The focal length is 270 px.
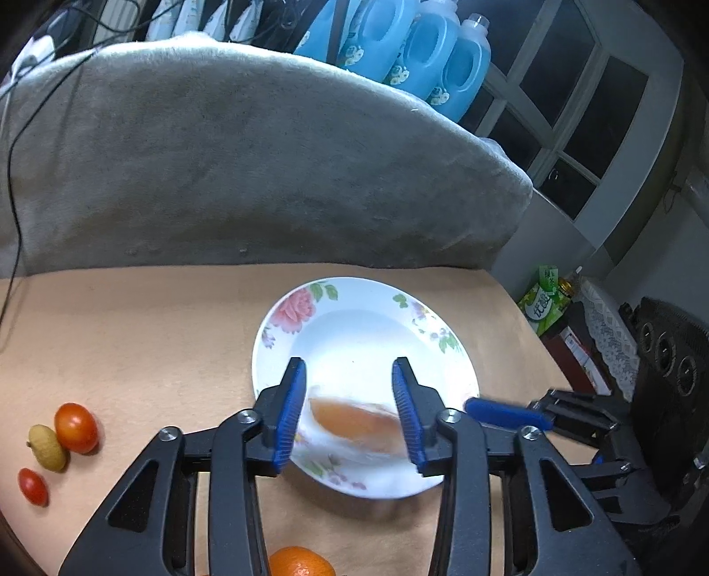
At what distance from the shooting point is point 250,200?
0.650 ft

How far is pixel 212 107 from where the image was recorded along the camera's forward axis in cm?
13.0

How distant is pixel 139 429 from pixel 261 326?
112mm

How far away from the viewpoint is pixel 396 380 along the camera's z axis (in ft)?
0.363

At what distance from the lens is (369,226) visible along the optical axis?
272mm

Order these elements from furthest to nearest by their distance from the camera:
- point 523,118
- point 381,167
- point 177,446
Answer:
1. point 523,118
2. point 381,167
3. point 177,446

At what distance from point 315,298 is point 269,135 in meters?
0.132

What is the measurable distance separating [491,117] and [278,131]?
1.395 m

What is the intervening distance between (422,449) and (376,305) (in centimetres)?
18.1

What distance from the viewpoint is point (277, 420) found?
0.251 ft

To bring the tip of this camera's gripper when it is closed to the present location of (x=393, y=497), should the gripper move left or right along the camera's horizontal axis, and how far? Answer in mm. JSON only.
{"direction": "right", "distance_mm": 25}

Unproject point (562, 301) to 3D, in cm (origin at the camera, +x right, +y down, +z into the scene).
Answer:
(59.3, 2.2, 59.0)

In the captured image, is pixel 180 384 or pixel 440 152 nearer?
pixel 180 384

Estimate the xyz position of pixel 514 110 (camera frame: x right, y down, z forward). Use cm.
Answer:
(88.0, -98.1, 100.5)

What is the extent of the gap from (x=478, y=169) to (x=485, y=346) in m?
0.207

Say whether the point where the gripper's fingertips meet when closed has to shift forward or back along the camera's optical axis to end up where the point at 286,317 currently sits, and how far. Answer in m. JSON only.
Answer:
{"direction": "forward", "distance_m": 0.065}

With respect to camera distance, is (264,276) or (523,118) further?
(523,118)

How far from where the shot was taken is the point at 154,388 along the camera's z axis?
0.139 metres

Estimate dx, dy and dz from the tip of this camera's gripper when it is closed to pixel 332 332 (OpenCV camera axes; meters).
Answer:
(-0.013, -0.003, 0.089)

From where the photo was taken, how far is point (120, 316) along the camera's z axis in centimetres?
15.6

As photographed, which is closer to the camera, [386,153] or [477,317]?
[386,153]

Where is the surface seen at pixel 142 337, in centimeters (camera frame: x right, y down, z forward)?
(-15.2, 3.2, 15.6)

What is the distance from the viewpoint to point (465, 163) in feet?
0.802

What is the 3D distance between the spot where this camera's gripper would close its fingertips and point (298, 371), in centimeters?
3.0

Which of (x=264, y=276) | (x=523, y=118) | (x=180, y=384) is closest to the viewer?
(x=180, y=384)

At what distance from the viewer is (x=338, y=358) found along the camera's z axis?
0.209 metres

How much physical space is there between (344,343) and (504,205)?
283 millimetres
